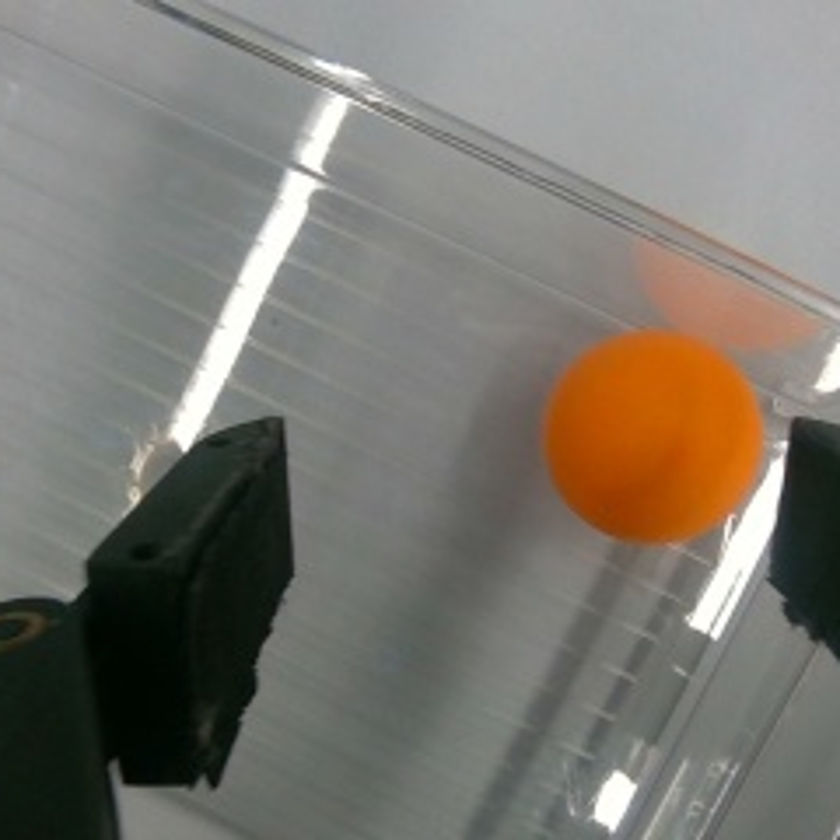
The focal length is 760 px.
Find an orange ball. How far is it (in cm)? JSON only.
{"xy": [652, 411], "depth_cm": 13.3}
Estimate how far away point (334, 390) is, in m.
0.18
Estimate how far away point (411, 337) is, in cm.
17.6
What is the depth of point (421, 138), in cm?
17.4
